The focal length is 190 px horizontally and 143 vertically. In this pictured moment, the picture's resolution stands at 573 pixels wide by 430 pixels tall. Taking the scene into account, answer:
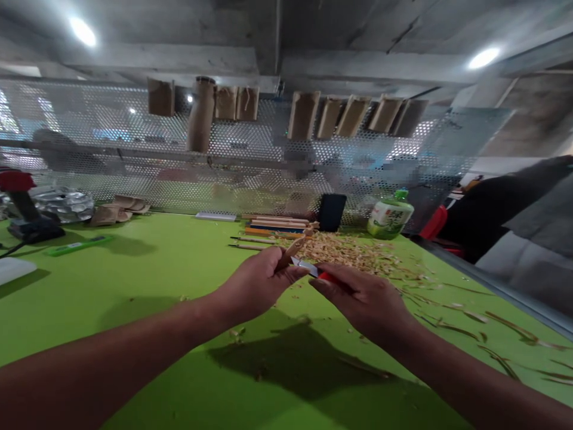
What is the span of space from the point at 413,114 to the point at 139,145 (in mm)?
9275

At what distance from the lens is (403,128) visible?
2.031ft

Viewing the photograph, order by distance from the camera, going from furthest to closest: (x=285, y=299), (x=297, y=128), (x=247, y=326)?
(x=297, y=128) → (x=285, y=299) → (x=247, y=326)

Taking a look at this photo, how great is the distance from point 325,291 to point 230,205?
68.1 centimetres

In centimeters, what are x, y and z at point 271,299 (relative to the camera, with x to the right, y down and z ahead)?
(-1.8, 12.6, 21.2)

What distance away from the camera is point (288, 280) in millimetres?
230

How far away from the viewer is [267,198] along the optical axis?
0.87 m

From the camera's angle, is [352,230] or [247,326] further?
[352,230]

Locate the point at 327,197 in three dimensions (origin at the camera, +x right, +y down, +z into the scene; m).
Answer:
(0.133, -0.078, 0.698)

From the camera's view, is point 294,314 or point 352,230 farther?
point 352,230

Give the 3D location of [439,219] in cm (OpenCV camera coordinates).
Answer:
(105.5, 4.5, 159.4)

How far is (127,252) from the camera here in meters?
0.38

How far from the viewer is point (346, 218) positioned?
0.85 meters

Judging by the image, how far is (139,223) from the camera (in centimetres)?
54.5

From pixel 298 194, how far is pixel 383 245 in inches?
13.66

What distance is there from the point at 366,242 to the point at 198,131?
26.32 inches

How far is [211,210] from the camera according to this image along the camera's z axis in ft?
2.35

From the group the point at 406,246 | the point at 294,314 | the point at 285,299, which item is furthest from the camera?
the point at 406,246

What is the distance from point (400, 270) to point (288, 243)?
27.9 centimetres

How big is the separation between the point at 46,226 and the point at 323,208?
31.74 inches

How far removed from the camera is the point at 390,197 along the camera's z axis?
2.405 feet

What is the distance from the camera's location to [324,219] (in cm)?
71.1

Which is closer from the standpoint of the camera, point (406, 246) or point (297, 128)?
point (297, 128)
